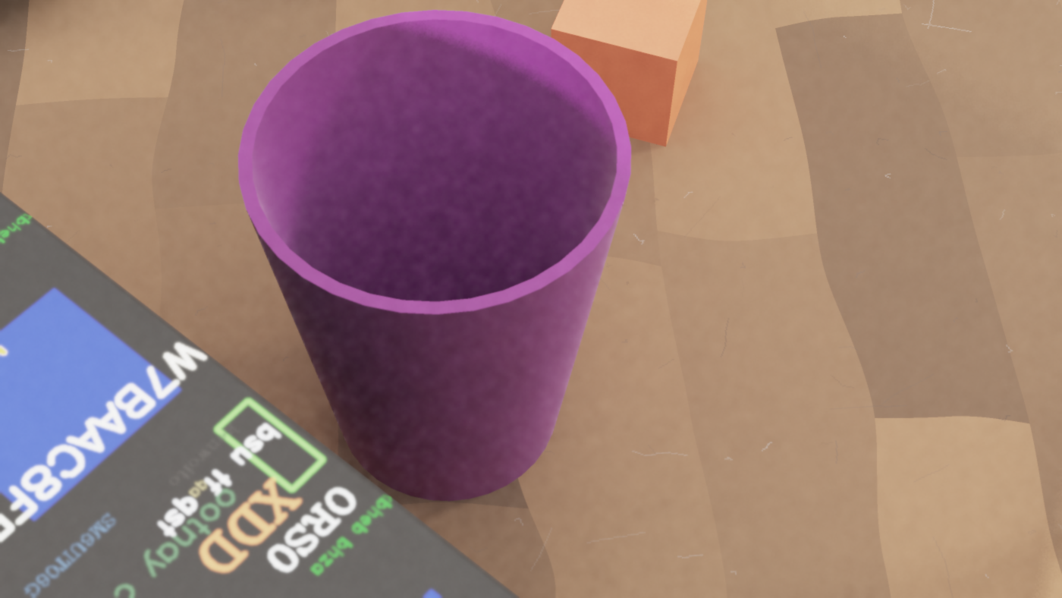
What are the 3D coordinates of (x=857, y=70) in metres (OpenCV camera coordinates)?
(0.103, -0.072, 0.496)

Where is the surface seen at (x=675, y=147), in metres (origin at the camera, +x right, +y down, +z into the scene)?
(0.044, -0.046, 0.477)

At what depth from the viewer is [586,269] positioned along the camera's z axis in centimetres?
32.9

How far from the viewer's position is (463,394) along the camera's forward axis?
1.146 ft

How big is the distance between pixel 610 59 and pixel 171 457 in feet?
0.880

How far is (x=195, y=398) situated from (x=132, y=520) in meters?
0.020

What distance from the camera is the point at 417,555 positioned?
0.205 m

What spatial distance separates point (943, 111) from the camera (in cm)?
48.7

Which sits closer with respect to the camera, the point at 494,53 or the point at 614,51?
the point at 494,53

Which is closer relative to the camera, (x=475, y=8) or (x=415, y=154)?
(x=415, y=154)

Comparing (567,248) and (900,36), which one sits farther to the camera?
(900,36)

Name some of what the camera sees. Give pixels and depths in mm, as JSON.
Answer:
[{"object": "cube", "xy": [637, 55], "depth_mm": 449}]

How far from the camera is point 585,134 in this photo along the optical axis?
359mm

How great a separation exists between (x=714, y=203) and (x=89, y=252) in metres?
0.182

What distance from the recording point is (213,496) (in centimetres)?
20.9

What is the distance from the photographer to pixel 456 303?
31.5 cm

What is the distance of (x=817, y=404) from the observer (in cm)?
42.6
